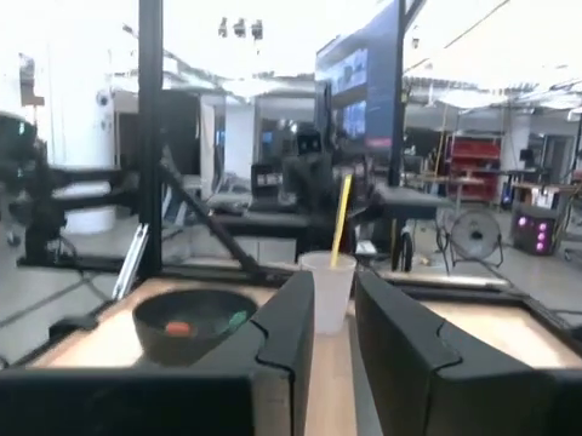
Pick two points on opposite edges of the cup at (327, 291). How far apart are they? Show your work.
Actual span ≈ 13.1 cm
Edges: (327, 252), (327, 333)
Span in the image = 333 - 252 = 81 px
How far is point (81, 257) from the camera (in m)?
0.845
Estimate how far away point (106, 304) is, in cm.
66.1
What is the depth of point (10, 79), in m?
3.272
